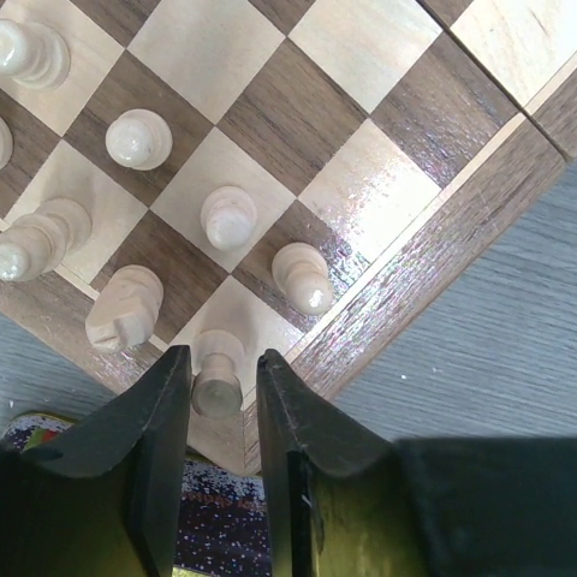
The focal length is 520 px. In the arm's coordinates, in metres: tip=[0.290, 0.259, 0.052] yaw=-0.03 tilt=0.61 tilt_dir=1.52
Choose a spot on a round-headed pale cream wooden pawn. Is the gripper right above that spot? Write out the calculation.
Round-headed pale cream wooden pawn: pixel (298, 265)
Spot straight below the gripper: (220, 358)
Error right in the picture ~ 0.022 m
Error up in the picture ~ 0.027 m
Picture right, in the arm's axes = (cos(yaw), sin(yaw)) = (cos(-0.03), sin(-0.03)) = (1.000, -0.030)
Picture up, in the arm's axes = (-sin(yaw), cos(yaw)) = (0.030, 1.000)
Move = error right * picture right + error up * picture up = 0.022 * (1.000, -0.030) + 0.027 * (0.030, 1.000) = (0.023, 0.026) m
New position = tip + move = (0.290, 0.259) + (0.023, 0.026) = (0.313, 0.285) m
Length of the move = sqrt(0.023**2 + 0.026**2) = 0.035 m
Lined up (within 0.02 m)? 0.035 >= 0.02, so no
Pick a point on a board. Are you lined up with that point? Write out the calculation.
Board: pixel (348, 107)
Spot straight below the gripper: (220, 358)
Error right in the picture ~ 0.035 m
Error up in the picture ~ 0.069 m
Picture right, in the arm's axes = (cos(yaw), sin(yaw)) = (cos(-0.03), sin(-0.03)) = (1.000, -0.030)
Picture up, in the arm's axes = (-sin(yaw), cos(yaw)) = (0.030, 1.000)
Move = error right * picture right + error up * picture up = 0.035 * (1.000, -0.030) + 0.069 * (0.030, 1.000) = (0.037, 0.068) m
New position = tip + move = (0.290, 0.259) + (0.037, 0.068) = (0.327, 0.327) m
Length of the move = sqrt(0.037**2 + 0.068**2) = 0.077 m
Lined up (within 0.02 m)? 0.077 >= 0.02, so no
